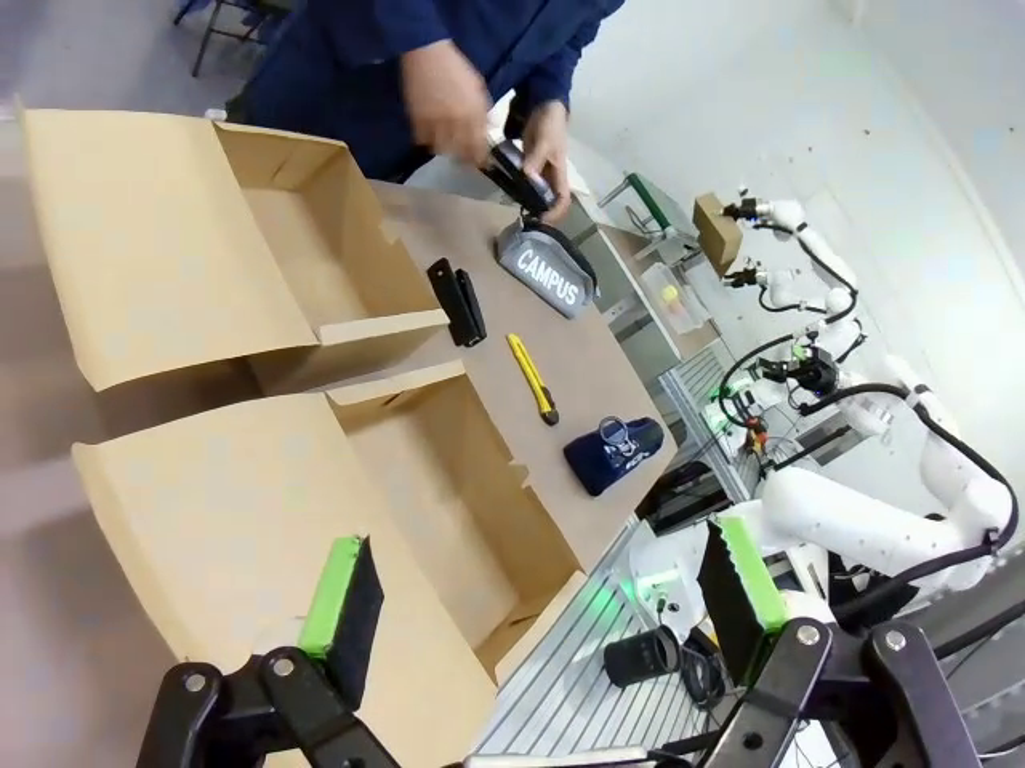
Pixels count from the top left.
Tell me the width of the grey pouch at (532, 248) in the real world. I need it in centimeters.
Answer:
Looks like 10.8 cm.
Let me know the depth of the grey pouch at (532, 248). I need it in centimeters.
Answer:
Close to 96.0 cm.
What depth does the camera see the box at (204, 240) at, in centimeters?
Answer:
Maybe 36.3 cm.
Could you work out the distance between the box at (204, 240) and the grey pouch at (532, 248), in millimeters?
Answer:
It's about 662 mm.
